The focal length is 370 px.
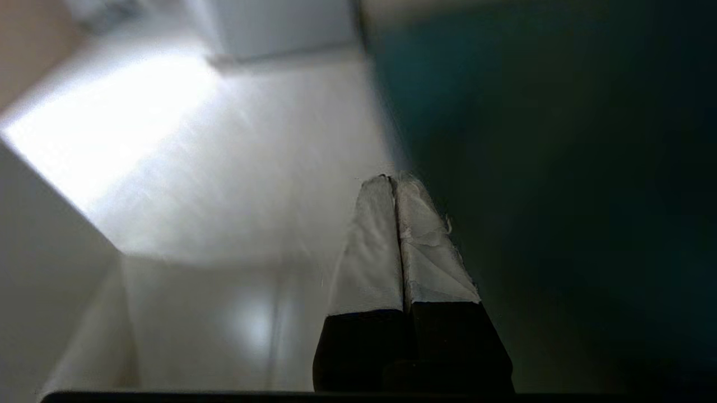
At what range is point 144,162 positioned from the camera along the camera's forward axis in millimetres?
1338

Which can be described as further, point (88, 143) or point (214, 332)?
point (88, 143)

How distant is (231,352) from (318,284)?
239 mm

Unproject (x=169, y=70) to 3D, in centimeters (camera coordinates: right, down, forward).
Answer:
(-100.2, -71.0, 190.3)

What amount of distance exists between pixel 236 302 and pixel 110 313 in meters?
0.327

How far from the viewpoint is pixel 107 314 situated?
0.891 metres

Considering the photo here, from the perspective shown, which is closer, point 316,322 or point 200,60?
point 316,322

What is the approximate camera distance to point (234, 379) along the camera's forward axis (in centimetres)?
74.2

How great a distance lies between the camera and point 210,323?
2.745ft

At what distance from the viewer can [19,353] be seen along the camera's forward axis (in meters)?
0.785

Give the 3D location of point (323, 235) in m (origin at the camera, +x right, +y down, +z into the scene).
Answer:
(-0.096, 0.083, 0.979)

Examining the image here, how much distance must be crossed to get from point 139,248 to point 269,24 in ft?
3.905

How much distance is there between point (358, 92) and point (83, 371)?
1231 millimetres

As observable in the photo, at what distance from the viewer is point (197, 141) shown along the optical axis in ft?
4.539

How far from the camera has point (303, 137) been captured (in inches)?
51.34

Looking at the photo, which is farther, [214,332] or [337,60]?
[337,60]

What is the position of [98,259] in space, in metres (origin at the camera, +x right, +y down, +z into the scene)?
(-0.729, 0.154, 1.005)

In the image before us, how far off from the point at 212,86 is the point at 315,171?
88.5 centimetres

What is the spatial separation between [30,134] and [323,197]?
1.520 metres

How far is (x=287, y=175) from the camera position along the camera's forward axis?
117.2 cm

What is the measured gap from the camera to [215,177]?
1213 mm

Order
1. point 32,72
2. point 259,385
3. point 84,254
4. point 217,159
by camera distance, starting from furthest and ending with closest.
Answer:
point 32,72 → point 217,159 → point 84,254 → point 259,385

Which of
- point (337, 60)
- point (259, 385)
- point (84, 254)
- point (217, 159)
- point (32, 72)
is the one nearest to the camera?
point (259, 385)
